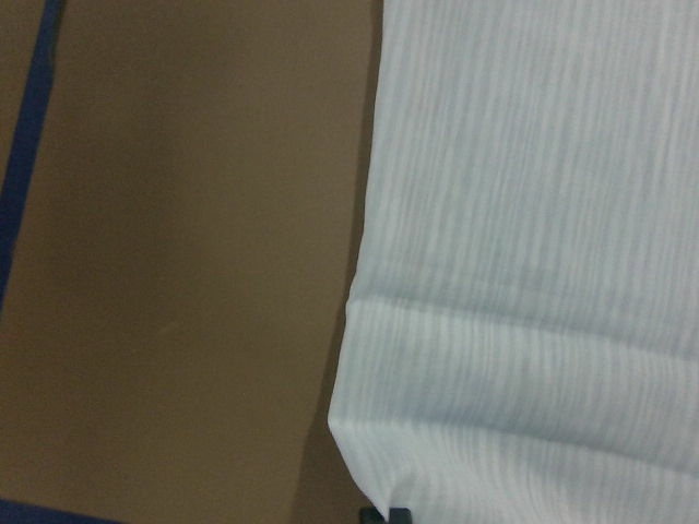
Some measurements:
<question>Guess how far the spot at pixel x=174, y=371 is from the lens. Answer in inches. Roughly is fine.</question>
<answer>7in</answer>
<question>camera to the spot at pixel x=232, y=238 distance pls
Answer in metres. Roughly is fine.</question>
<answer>0.19m</answer>
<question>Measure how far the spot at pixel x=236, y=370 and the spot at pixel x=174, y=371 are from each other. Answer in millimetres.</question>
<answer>23mm</answer>
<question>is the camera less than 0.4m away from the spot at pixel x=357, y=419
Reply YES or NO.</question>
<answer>YES</answer>
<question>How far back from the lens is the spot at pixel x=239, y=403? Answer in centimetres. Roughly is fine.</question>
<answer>19cm</answer>
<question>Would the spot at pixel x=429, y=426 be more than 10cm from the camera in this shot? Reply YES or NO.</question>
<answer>YES</answer>
